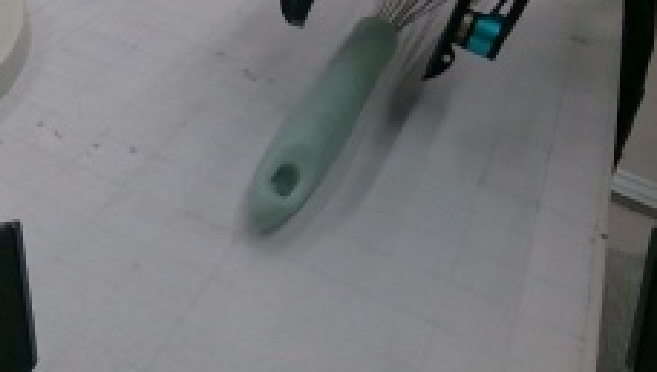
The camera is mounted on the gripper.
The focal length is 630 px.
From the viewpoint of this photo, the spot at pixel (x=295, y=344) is 190 mm away.
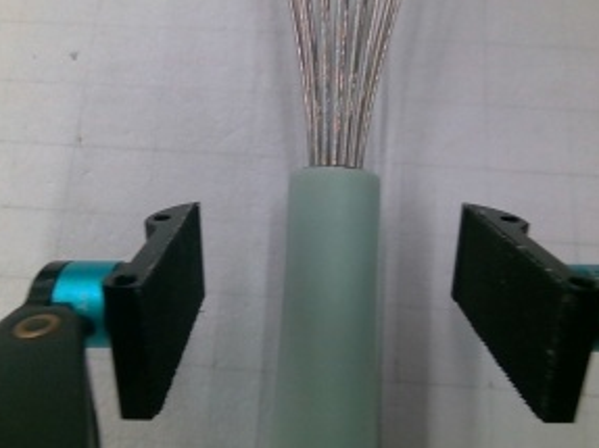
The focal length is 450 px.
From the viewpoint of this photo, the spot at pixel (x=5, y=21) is 136 mm away.
